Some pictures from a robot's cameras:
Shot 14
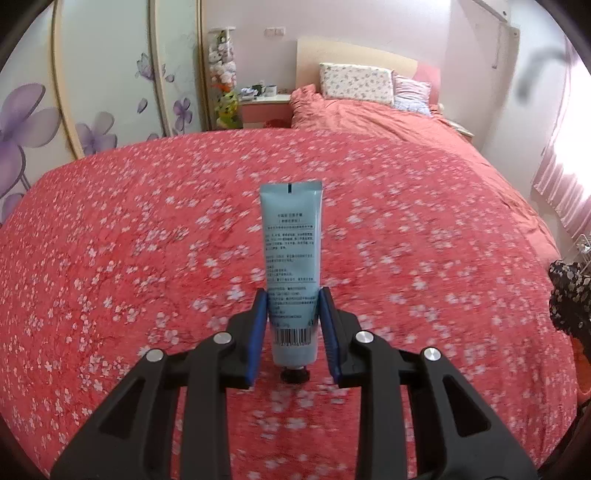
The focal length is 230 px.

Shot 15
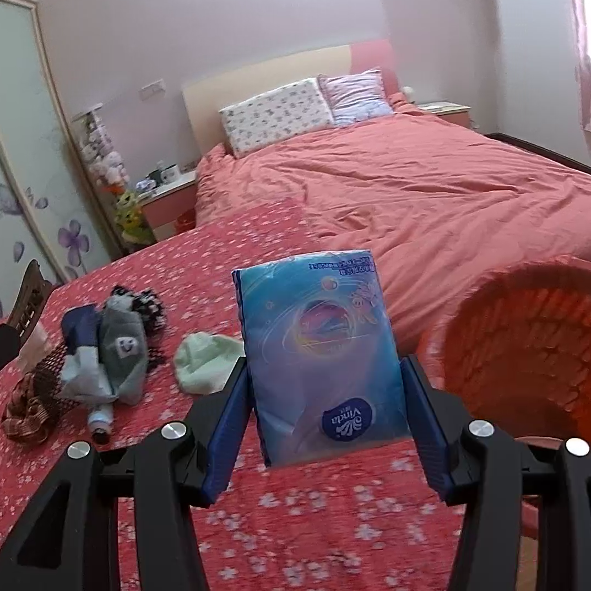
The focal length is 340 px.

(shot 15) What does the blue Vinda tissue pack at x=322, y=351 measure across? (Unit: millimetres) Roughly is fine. To grasp the blue Vinda tissue pack at x=322, y=351, the gripper must open about 49 mm.
